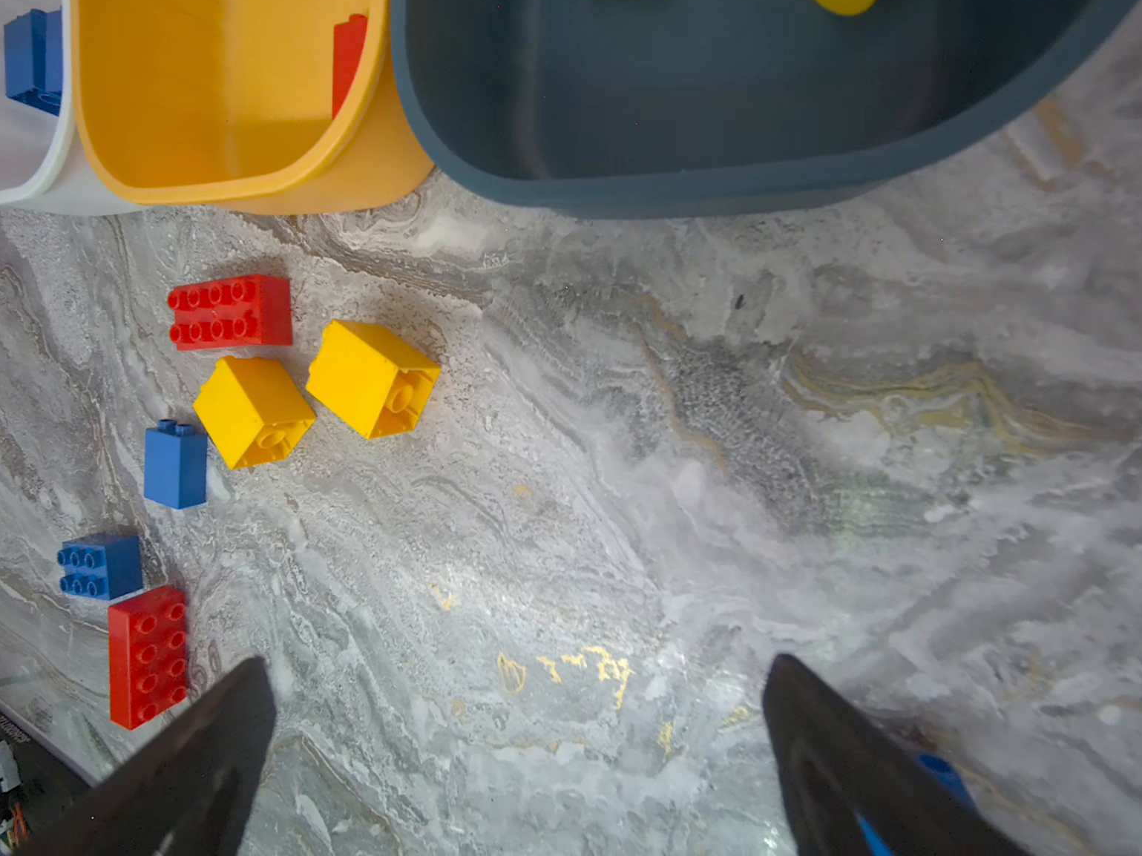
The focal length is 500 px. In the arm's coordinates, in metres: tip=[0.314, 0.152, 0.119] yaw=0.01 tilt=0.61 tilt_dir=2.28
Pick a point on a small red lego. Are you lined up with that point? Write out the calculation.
Small red lego: pixel (235, 310)
Going straight down, the gripper lands at: (623, 535)
Offset right in the image ≈ -0.187 m
Offset up in the image ≈ 0.091 m
Image right, in the arm's axes = (cos(yaw), sin(yaw)) = (cos(0.01), sin(0.01)) = (1.000, 0.010)
Image up, in the arm's axes = (-sin(yaw), cos(yaw)) = (-0.010, 1.000)
Move = offset right × image right + offset up × image up = -0.187 × (1.000, 0.010) + 0.091 × (-0.010, 1.000) = (-0.188, 0.089) m
Target = tip + move = (0.314, 0.152) + (-0.188, 0.089) = (0.126, 0.241) m
Length of the move = √((-0.188)² + 0.089²) = 0.208 m
Lined up (within 0.02 m)? 0.208 ≥ 0.02, so no
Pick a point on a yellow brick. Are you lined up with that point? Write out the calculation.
Yellow brick: pixel (373, 378)
Going straight down, the gripper lands at: (623, 535)
Offset right in the image ≈ -0.091 m
Offset up in the image ≈ 0.057 m
Image right, in the arm's axes = (cos(yaw), sin(yaw)) = (cos(0.01), sin(0.01)) = (1.000, 0.010)
Image up, in the arm's axes = (-sin(yaw), cos(yaw)) = (-0.010, 1.000)
Move = offset right × image right + offset up × image up = -0.091 × (1.000, 0.010) + 0.057 × (-0.010, 1.000) = (-0.092, 0.056) m
Target = tip + move = (0.314, 0.152) + (-0.092, 0.056) = (0.222, 0.208) m
Length of the move = √((-0.092)² + 0.056²) = 0.108 m
Lined up (within 0.02 m)? 0.108 ≥ 0.02, so no
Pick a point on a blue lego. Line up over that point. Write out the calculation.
Blue lego: pixel (176, 449)
Going straight down, the gripper lands at: (623, 535)
Offset right in the image ≈ -0.242 m
Offset up in the image ≈ 0.023 m
Image right, in the arm's axes = (cos(yaw), sin(yaw)) = (cos(0.01), sin(0.01)) = (1.000, 0.010)
Image up, in the arm's axes = (-sin(yaw), cos(yaw)) = (-0.010, 1.000)
Move = offset right × image right + offset up × image up = -0.242 × (1.000, 0.010) + 0.023 × (-0.010, 1.000) = (-0.242, 0.021) m
Target = tip + move = (0.314, 0.152) + (-0.242, 0.021) = (0.072, 0.173) m
Length of the move = √((-0.242)² + 0.021²) = 0.243 m
Lined up before the move (within 0.02 m)? 0.243 ≥ 0.02, so no
